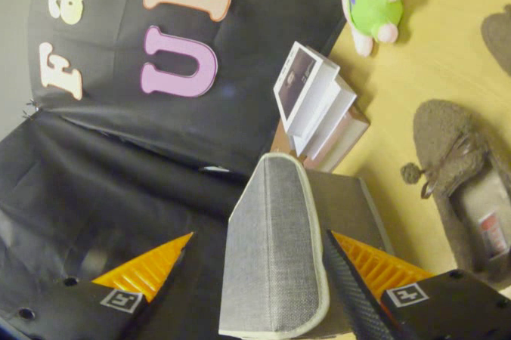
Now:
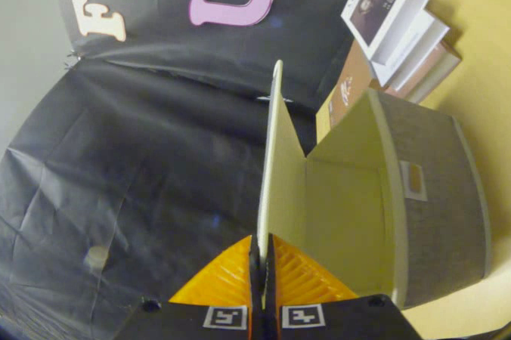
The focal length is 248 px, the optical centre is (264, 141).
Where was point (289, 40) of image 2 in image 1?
[232, 112]
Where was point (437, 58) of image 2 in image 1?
[345, 126]
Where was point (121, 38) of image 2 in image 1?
[77, 96]
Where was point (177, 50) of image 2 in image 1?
[127, 116]
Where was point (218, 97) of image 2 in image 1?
[162, 164]
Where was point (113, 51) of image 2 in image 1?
[68, 107]
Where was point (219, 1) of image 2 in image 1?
[168, 70]
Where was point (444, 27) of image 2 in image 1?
[352, 95]
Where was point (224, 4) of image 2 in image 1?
[173, 73]
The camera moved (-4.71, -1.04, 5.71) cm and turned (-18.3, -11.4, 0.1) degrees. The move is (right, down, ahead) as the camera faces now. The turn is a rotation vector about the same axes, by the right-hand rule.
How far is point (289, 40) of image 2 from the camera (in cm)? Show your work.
Match in image 1: (232, 112)
Lens distortion: too large to triangulate
Depth ~ 88.6 cm
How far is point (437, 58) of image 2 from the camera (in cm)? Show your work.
Match in image 1: (345, 126)
Lens distortion: too large to triangulate
Depth ~ 29.7 cm
